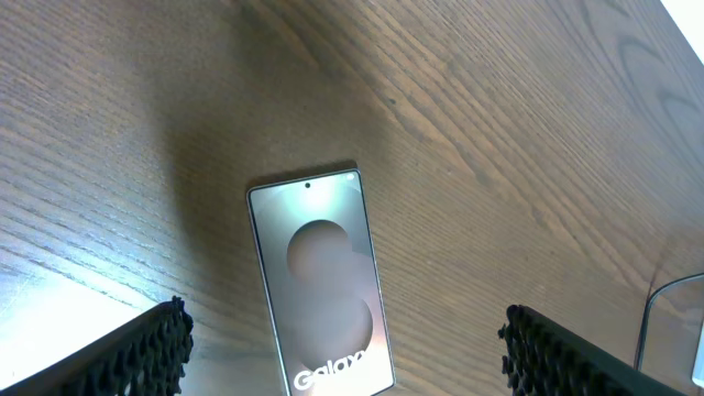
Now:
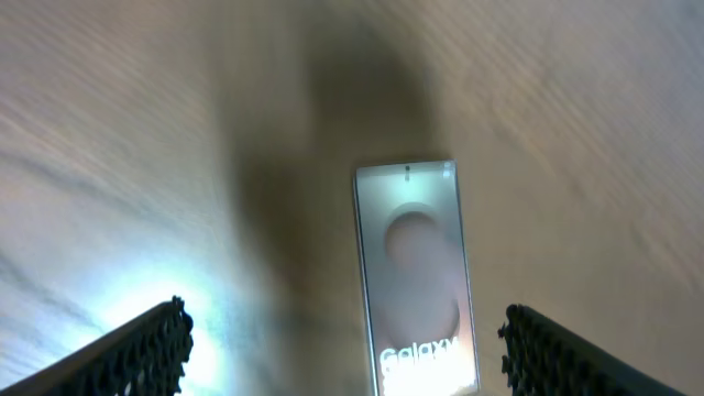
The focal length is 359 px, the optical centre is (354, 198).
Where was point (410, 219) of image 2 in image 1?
[315, 232]
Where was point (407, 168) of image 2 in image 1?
[307, 185]
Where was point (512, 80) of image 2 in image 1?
[414, 77]
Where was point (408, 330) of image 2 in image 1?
[321, 346]
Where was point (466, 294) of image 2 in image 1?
[379, 300]
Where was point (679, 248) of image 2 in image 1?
[572, 225]
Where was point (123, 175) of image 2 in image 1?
out of view
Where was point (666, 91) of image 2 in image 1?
[558, 80]
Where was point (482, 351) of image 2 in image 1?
[397, 354]
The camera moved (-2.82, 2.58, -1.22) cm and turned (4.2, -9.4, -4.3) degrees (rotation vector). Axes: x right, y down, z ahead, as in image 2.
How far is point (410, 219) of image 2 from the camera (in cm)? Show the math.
Same point in image 1: (315, 232)
Lens distortion: small
Without the rotation = (315, 232) rotated by (-4.2, 9.4, 4.3) degrees = (371, 258)
Parallax in x = 371 - 410 = -39 px
Pixels from centre = 371 - 354 = 17 px
Depth = (focal length · move right - pixels from centre · move ahead) / parallax = (359 · (-2.82) - 17 · (-1.22)) / (-39) = (-1012.38 - (-20.74)) / (-39) = -991.64 / (-39) = 25.4 cm
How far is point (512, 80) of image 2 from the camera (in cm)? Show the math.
Same point in image 1: (414, 77)
Lens distortion: small
Without the rotation = (414, 77) rotated by (-4.2, 9.4, 4.3) degrees = (483, 108)
Parallax in x = 483 - 512 = -29 px
Pixels from centre = 483 - 354 = 129 px
Depth = (focal length · move right - pixels from centre · move ahead) / parallax = (359 · (-2.82) - 129 · (-1.22)) / (-29) = (-1012.38 - (-157.38)) / (-29) = -855 / (-29) = 29.5 cm
